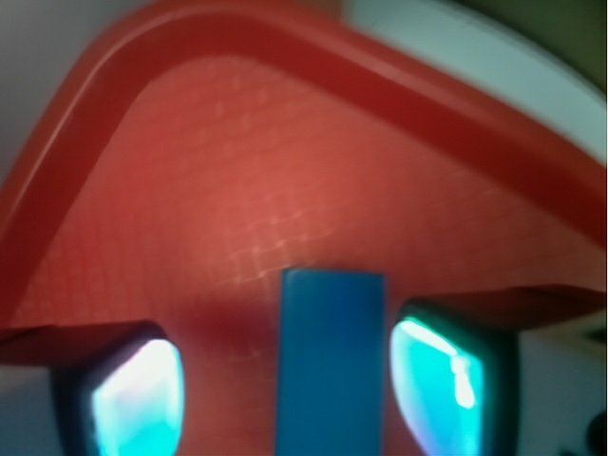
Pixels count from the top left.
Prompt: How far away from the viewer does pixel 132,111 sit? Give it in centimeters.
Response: 12

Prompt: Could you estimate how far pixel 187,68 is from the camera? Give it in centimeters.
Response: 12

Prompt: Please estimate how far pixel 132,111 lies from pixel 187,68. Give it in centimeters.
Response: 3

